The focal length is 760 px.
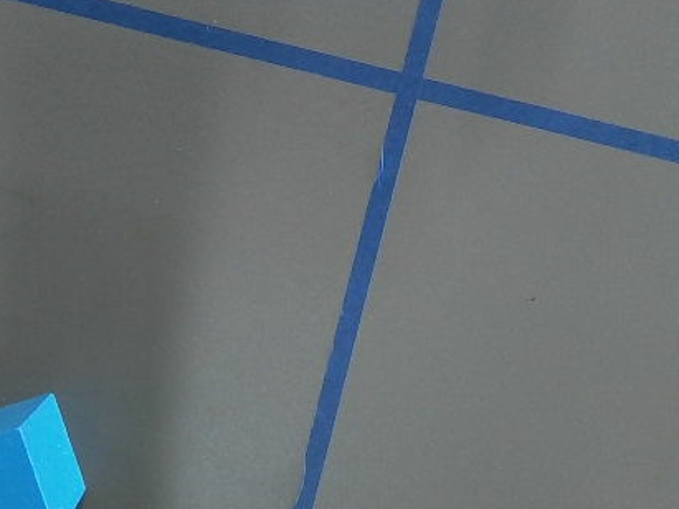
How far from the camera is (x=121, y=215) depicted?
0.35 metres

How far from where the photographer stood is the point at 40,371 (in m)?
0.35

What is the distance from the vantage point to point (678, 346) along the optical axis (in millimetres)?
378

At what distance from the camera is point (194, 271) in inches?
13.88

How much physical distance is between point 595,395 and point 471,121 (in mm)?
144

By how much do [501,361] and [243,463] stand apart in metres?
0.13

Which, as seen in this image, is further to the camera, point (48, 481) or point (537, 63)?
point (537, 63)

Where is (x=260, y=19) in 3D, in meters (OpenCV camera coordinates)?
(-0.036, -0.108, 0.342)

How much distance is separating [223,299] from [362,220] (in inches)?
2.94

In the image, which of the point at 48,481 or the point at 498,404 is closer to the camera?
the point at 48,481

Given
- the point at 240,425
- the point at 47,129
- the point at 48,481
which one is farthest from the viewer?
the point at 240,425

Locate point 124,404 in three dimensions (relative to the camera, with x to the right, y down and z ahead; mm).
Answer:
(-101, 71, 357)

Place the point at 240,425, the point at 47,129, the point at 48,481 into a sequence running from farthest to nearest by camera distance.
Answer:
the point at 240,425
the point at 47,129
the point at 48,481

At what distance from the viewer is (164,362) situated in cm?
35.6

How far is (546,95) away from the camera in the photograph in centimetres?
35.7

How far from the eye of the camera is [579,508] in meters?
0.38

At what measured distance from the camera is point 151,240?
1.145 feet

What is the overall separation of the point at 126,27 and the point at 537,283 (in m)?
0.23

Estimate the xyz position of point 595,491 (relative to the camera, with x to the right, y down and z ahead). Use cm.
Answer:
(12.3, 11.4, 38.3)

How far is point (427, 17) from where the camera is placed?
13.71 inches

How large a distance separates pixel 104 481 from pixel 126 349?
65 millimetres

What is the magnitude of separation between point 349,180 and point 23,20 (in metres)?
0.17
